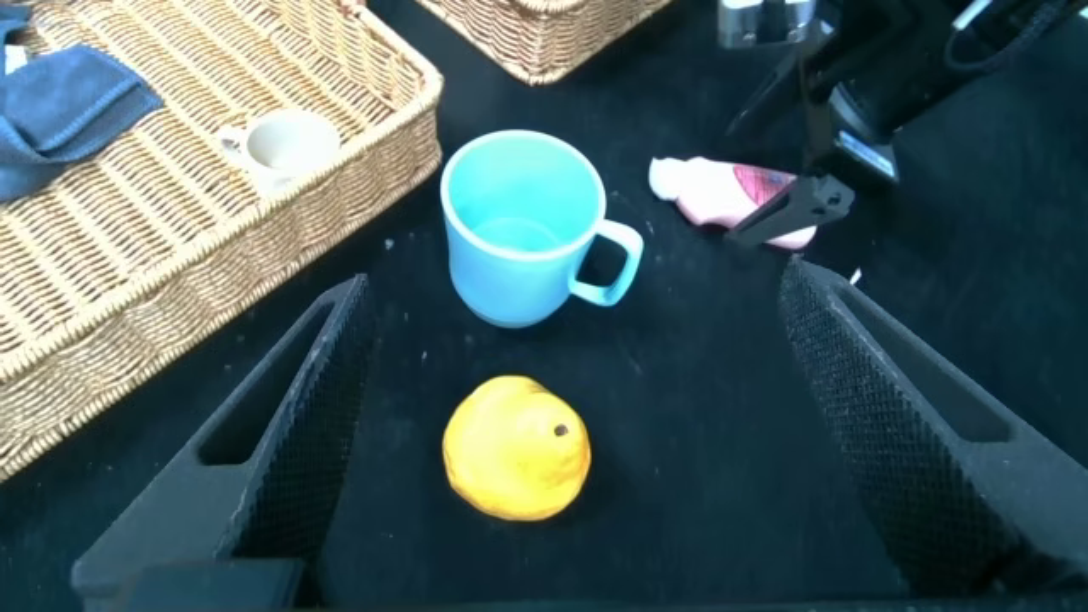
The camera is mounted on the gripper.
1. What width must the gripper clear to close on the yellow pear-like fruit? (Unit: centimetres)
7.0 centimeters
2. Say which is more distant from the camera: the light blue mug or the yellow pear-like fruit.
the light blue mug
